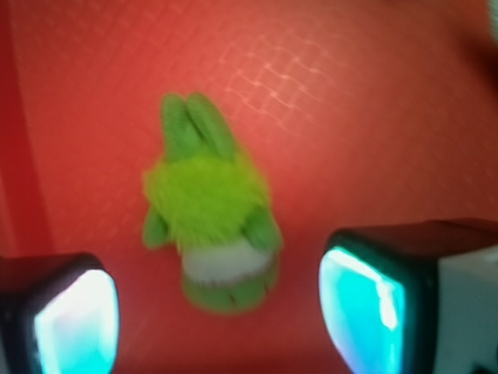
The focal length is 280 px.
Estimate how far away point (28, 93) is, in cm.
11.6
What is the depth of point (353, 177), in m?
0.109
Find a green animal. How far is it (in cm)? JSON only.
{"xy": [207, 193], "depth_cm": 8.6}
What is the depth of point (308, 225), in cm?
11.2
